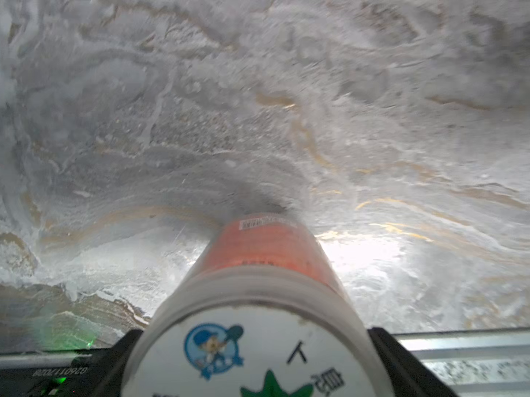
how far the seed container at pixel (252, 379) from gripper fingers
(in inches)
Something like 1.4 inches.
